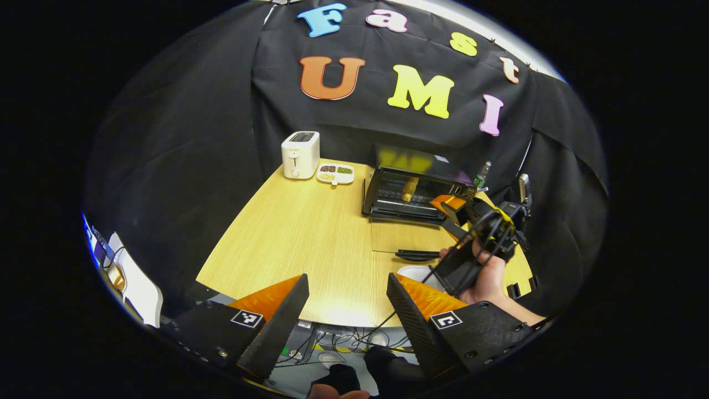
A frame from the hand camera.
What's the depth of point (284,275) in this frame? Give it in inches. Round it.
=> 14 inches
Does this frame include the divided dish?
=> Yep
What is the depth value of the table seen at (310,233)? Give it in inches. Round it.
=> 18 inches
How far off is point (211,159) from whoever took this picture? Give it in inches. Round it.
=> 22 inches
